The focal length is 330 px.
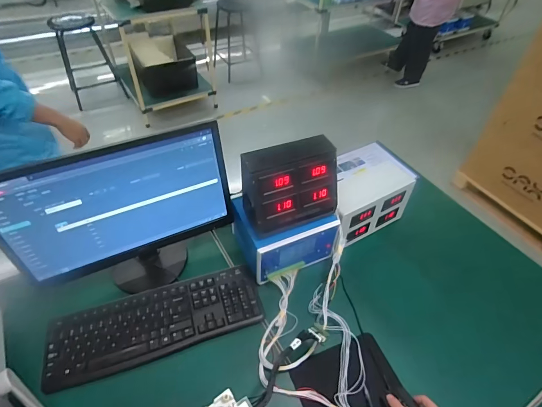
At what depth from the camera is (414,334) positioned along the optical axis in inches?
30.90

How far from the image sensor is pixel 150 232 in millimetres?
734

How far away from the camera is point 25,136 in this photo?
1.17m

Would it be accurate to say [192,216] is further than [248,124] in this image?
No

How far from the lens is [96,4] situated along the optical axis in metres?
2.27

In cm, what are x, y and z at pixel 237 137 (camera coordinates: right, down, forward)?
(-26.4, -51.7, 259.9)

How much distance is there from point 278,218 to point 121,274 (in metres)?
0.42

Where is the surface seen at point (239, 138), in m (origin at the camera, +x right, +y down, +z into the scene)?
(-0.248, -0.512, 2.604)

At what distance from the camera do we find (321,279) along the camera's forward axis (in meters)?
0.80

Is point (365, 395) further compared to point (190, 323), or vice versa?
point (190, 323)

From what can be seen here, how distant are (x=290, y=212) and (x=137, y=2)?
6.482 ft

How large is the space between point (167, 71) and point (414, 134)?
180.7 centimetres

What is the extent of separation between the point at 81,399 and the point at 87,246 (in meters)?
0.29

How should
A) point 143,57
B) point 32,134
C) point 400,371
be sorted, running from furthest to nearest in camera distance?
point 143,57 > point 32,134 > point 400,371

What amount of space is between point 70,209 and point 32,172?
91mm

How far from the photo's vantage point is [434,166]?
7.035 ft

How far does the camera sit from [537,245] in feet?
5.70

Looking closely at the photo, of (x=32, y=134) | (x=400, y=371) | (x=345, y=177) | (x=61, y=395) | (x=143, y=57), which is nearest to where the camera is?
(x=61, y=395)

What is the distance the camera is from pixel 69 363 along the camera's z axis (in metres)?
0.65

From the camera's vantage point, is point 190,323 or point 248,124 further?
point 248,124

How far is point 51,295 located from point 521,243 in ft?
7.14

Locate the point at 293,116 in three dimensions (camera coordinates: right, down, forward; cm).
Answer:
(18.4, -70.6, 268.3)

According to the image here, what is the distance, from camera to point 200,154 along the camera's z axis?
0.69m
